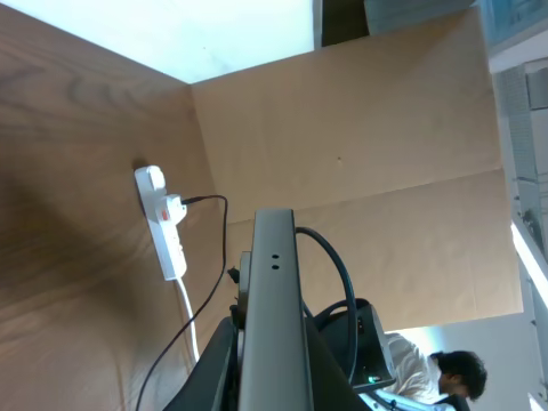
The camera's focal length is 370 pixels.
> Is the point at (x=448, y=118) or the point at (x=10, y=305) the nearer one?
point at (x=10, y=305)
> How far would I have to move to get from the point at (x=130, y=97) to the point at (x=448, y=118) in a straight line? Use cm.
75.6
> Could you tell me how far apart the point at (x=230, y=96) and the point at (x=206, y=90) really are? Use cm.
7.0
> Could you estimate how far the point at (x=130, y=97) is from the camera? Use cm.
68.1
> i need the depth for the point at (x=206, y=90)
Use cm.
102.1
